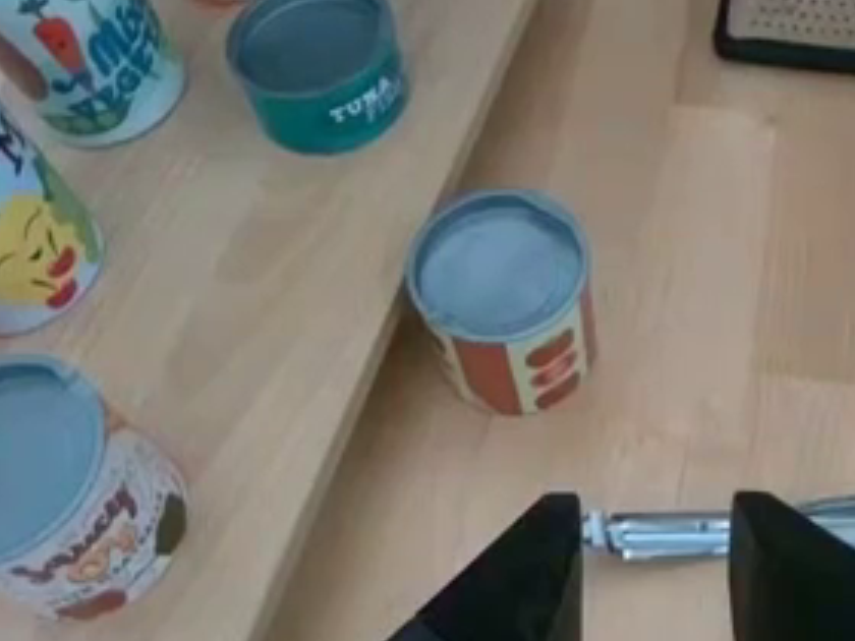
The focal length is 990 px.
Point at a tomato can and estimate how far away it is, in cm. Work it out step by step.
Position in the image: (499, 260)
Edges: (490, 190), (510, 412)
Span in pixels = √((510 − 490)² + (412 − 190)²) = 223 px
Actual span ≈ 8.1 cm
Distance from the camera = focal length × actual span / span in pixels = 990 × 8.1 / 223 = 36.0 cm
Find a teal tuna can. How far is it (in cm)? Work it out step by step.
Position in the image: (309, 44)
Edges: (243, 84), (397, 46)
Span in pixels = √((397 − 243)² + (84 − 46)²) = 159 px
Actual span ≈ 6.0 cm
Distance from the camera = focal length × actual span / span in pixels = 990 × 6.0 / 159 = 37.4 cm
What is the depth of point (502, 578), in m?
0.082
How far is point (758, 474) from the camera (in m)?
0.357
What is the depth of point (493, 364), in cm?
34.0
